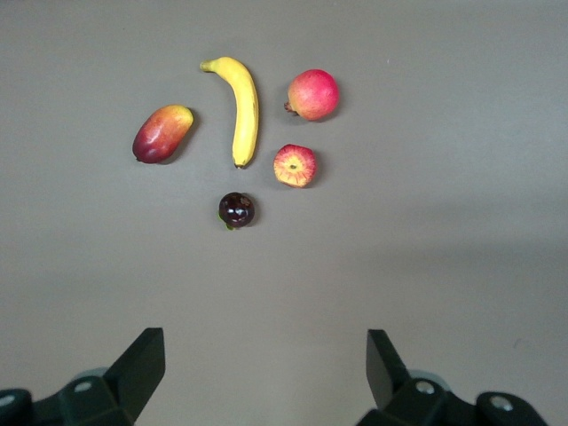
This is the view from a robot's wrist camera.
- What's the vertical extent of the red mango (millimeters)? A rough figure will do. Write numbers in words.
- Fifty-one millimetres.
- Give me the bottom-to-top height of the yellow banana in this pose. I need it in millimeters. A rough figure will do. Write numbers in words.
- Thirty-six millimetres.
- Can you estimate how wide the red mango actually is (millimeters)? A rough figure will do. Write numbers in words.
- Sixty-three millimetres.
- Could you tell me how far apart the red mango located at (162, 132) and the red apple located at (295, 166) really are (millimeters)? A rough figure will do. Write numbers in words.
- Two hundred twenty-nine millimetres.
